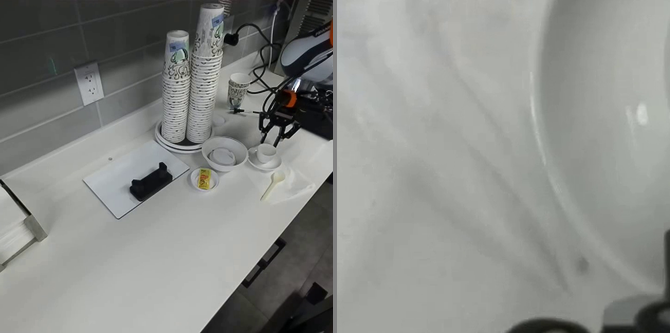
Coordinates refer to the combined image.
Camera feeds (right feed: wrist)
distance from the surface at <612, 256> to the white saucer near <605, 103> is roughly 0.038 m
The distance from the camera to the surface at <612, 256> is 0.183 m.
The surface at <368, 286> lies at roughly 0.206 m from the camera.
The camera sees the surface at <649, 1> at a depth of 0.193 m.
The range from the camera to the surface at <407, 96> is 0.206 m.
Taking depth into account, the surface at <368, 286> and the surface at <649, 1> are 0.101 m apart.
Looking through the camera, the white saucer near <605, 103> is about 0.192 m away.
